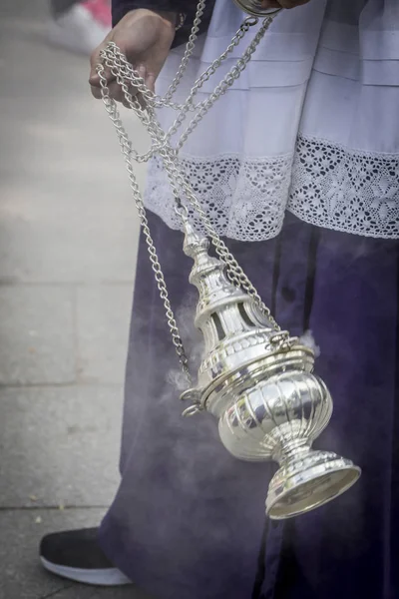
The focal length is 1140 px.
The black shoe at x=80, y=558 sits 1.3 m from the camera.
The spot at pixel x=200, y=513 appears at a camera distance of 1.2 m.
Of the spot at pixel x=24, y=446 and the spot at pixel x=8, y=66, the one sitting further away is the spot at pixel x=24, y=446.
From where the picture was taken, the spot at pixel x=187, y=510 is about 1.2 m away.
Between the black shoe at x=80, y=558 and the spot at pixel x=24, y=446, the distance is 0.3 m.
